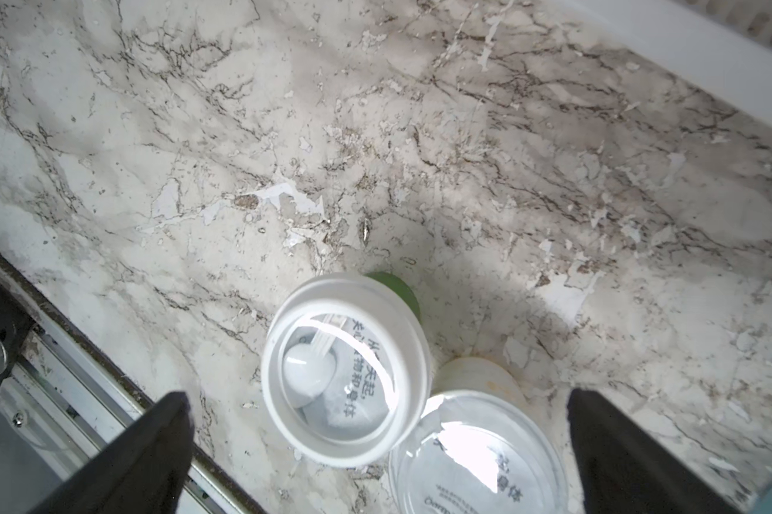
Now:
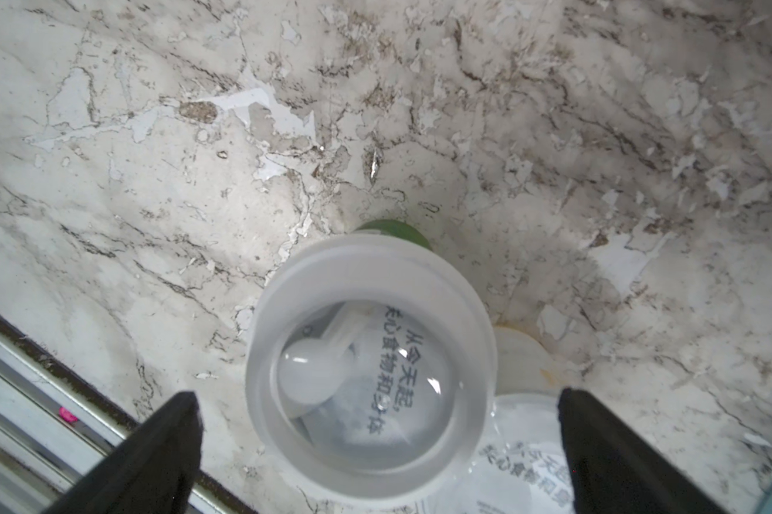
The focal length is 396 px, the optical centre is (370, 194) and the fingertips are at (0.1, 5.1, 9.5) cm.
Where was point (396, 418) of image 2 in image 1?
[363, 404]
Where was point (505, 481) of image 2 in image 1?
[458, 470]
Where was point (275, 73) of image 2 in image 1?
[296, 172]
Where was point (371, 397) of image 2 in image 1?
[347, 390]
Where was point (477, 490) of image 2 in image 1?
[436, 476]
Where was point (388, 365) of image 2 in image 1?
[358, 366]
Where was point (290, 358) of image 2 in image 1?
[291, 360]
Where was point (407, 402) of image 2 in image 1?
[370, 392]
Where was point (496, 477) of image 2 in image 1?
[450, 466]
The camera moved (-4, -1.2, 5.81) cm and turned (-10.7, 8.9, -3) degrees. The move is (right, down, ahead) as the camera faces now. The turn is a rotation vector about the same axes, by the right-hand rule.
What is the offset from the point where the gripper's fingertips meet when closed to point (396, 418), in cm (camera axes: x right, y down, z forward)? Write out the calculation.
In image 1: (363, 404)
Lens distortion: small
With the camera's turn undone = (363, 404) rotated by (10.7, -8.9, 3) degrees = (295, 317)
Parallax in x = 295 − 396 = -101 px
Pixels from centre = 295 − 370 = -75 px
Depth = (focal length × move right − pixels from centre × move ahead) / parallax = (396 × (-4) − (-75) × 5.81) / (-101) = (-1584 − (-435.75)) / (-101) = -1148.25 / (-101) = 11.4 cm
Right of the camera ≈ 0.8 cm
Down from the camera ≈ 6.1 cm
From the fingertips = (right, down, depth) − fingertips = (0.8, 6.1, 11.4) − (0.1, 5.1, 9.5) = (0.7, 1.0, 1.9) cm
Would the fingertips close on that exact spot? maybe
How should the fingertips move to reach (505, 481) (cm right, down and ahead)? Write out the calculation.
In image 1: (458, 470)
Lens distortion: small
With the camera's turn undone = (458, 470) rotated by (10.7, -8.9, 3) degrees = (378, 370)
Parallax in x = 378 − 505 = -127 px
Pixels from centre = 378 − 370 = 8 px
Depth = (focal length × move right − pixels from centre × move ahead) / parallax = (396 × (-4) − 8 × 5.81) / (-127) = (-1584 − 46.48) / (-127) = -1630.48 / (-127) = 12.8 cm
Right of the camera ≈ 4.4 cm
Down from the camera ≈ 8.7 cm
From the fingertips = (right, down, depth) − fingertips = (4.4, 8.7, 12.8) − (0.1, 5.1, 9.5) = (4.3, 3.6, 3.3) cm
Would the fingertips close on that exact spot? no
